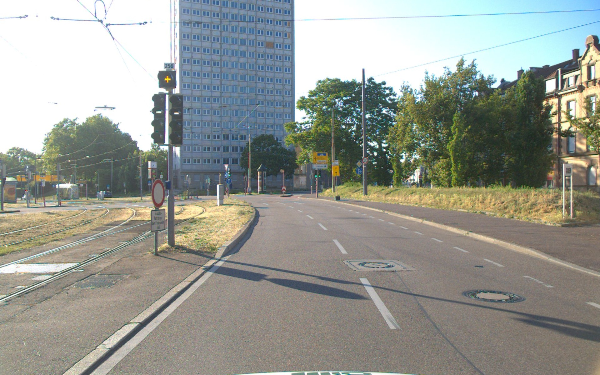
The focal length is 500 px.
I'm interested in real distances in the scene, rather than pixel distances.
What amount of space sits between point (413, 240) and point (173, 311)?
9.24m

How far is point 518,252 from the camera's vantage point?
12.0m

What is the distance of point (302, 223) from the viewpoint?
2076 centimetres

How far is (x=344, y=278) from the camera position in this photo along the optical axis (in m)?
8.49

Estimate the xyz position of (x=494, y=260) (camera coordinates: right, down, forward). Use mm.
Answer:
(3982, 1520, 10601)

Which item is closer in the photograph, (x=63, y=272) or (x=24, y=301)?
(x=24, y=301)

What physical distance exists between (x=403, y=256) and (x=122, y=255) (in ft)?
20.4

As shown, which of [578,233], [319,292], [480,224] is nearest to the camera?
[319,292]

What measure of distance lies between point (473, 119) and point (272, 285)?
130 feet

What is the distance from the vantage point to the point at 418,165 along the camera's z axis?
54194 mm

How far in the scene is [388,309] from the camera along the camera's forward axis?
6414mm

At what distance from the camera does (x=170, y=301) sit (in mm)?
6605

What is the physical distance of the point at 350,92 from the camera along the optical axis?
7662cm

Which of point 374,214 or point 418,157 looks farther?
point 418,157

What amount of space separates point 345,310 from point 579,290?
12.8ft

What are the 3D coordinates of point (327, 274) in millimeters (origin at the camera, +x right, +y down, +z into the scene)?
(404, 1497, 8798)

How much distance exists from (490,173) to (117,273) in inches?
1562

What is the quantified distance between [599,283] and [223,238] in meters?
9.09

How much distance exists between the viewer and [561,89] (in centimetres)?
5646

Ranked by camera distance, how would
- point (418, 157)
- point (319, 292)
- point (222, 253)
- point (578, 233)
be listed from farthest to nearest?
point (418, 157) > point (578, 233) > point (222, 253) > point (319, 292)

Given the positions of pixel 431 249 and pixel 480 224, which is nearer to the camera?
pixel 431 249

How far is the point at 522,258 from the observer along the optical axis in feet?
36.5

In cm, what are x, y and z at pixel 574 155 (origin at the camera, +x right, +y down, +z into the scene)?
(2891, -302, 5420)
